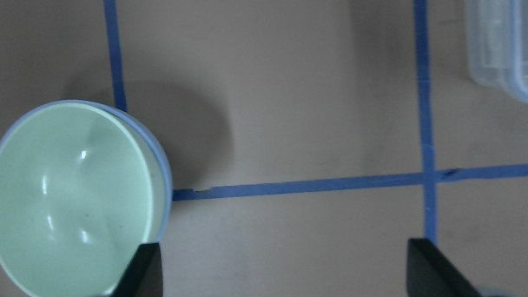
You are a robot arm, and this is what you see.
gripper tip distance to the green bowl @ (77, 195) ... 23.6cm.
